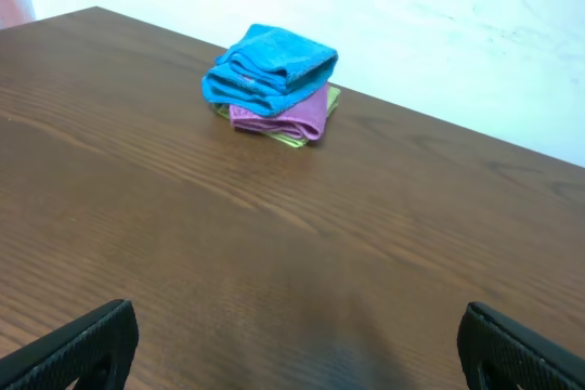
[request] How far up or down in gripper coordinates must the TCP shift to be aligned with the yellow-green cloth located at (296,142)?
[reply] Down by 2.3 inches.
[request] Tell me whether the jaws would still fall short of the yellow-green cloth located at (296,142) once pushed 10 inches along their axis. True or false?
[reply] True.
